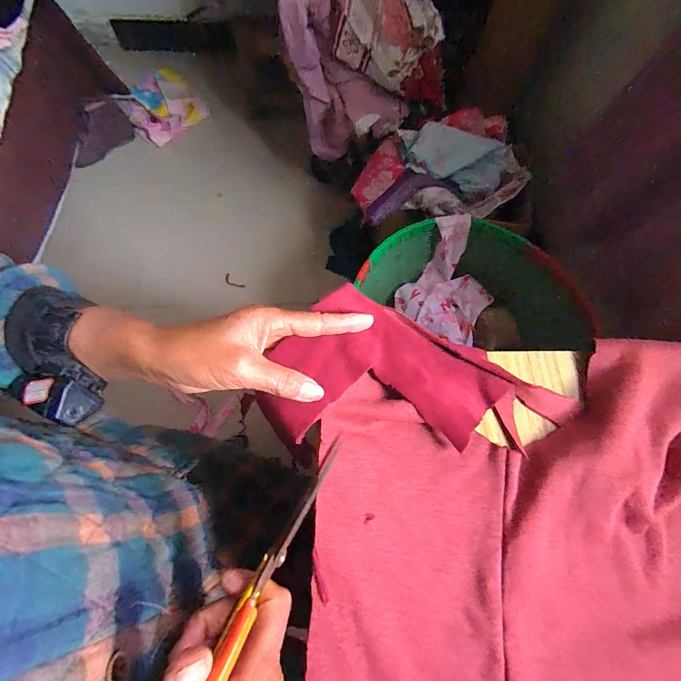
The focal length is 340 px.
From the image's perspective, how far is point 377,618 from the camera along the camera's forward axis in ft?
0.798

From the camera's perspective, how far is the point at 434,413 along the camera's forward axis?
27.5 cm

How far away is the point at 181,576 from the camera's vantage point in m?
0.266

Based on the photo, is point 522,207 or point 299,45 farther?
point 522,207

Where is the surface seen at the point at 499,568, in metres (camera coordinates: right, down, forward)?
(0.120, 0.172, 0.254)

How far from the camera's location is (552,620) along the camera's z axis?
25.0cm

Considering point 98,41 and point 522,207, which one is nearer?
point 522,207

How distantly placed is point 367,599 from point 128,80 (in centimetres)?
204.0

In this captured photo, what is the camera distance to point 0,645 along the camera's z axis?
0.446 ft

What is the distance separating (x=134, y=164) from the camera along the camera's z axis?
1438mm

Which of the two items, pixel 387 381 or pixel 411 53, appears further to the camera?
pixel 411 53

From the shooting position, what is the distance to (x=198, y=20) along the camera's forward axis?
1.279m

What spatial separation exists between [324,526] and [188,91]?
186.8 centimetres

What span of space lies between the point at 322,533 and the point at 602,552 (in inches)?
8.70

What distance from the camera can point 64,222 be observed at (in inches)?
59.99

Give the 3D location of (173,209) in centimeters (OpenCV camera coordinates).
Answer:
(-78.0, -60.9, 157.0)

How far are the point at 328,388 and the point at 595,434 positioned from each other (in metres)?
0.218

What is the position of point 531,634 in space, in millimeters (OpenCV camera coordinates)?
(139, 214, 245)

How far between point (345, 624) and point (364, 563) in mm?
40

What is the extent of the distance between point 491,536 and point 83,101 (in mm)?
1775

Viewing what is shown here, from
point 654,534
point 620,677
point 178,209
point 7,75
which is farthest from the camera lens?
point 178,209

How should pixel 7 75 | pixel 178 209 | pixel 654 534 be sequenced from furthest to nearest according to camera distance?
1. pixel 178 209
2. pixel 7 75
3. pixel 654 534

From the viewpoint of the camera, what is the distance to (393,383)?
0.280m
